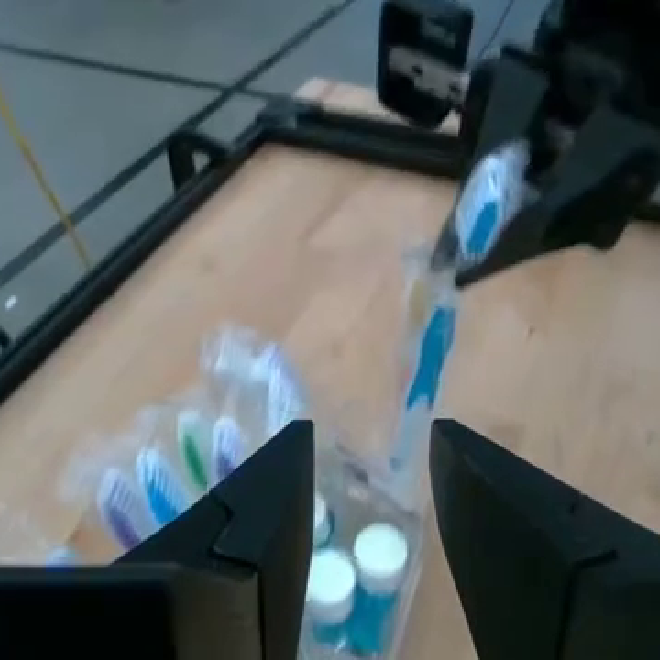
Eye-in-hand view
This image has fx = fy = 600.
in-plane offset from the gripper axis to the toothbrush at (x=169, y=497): 6 centimetres left, 5 centimetres down
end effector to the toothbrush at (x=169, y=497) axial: 6 centimetres
